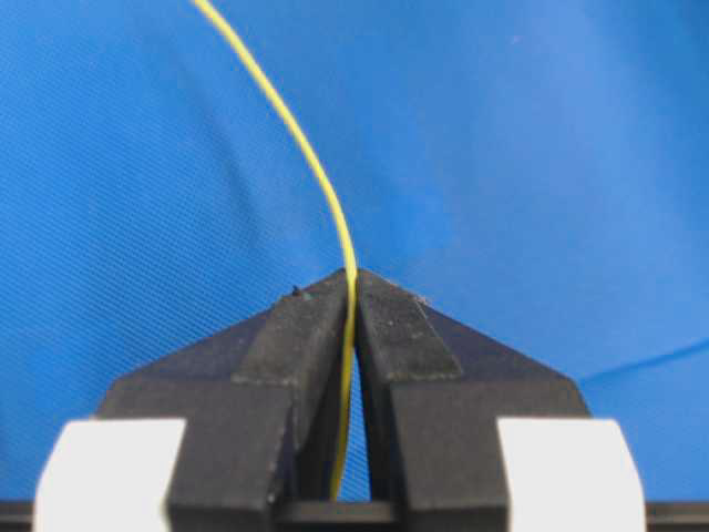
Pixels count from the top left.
Prompt: Looking at this photo, is the point at (x=526, y=392) or the point at (x=644, y=265) farther from where the picture was taken?
1. the point at (x=526, y=392)
2. the point at (x=644, y=265)
Response: 2.

Prompt: The point at (x=380, y=118) is less than 30 cm from camera, true?
1. No
2. Yes
Response: 2.

Prompt: If I'm looking through this camera, how far away is the point at (x=199, y=108)?
1. 22.1 cm
2. 11.6 cm
3. 6.1 cm
4. 42.1 cm
Response: 1.

Prompt: Checking: how far is the point at (x=300, y=212) from my camera right now?
1. 38.1 cm
2. 21.9 cm
Response: 2.

